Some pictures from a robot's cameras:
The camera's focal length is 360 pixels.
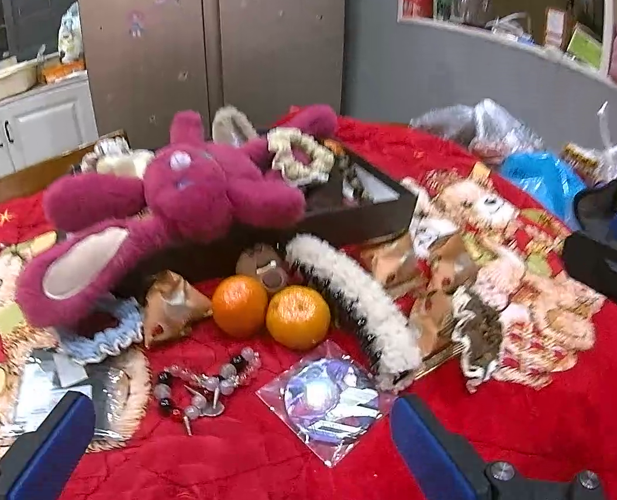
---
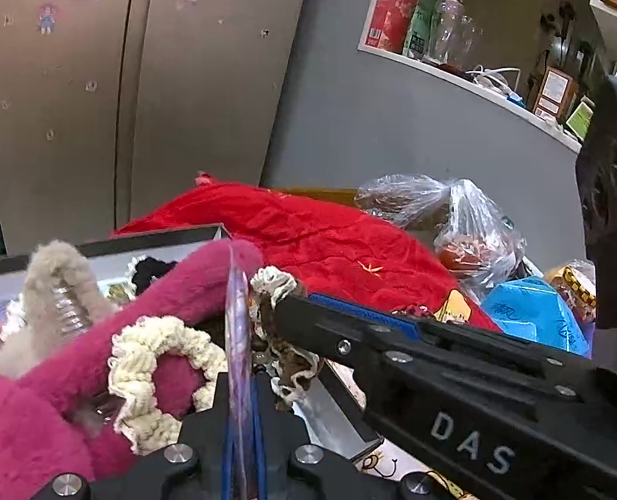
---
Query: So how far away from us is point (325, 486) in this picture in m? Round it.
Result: about 0.06 m
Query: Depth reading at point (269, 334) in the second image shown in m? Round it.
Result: about 0.17 m
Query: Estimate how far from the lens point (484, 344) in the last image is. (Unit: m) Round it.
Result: about 0.12 m
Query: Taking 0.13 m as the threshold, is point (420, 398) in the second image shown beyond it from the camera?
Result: nope
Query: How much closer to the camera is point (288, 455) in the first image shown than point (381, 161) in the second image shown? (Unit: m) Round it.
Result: 0.75 m
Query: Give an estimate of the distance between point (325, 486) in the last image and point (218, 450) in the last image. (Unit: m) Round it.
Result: about 0.03 m
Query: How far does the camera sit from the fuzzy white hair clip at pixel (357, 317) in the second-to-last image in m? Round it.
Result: about 0.22 m
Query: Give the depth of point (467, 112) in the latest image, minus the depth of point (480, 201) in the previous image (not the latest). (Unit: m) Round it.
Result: 0.29 m
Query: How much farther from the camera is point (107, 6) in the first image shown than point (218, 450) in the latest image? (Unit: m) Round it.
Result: 0.71 m
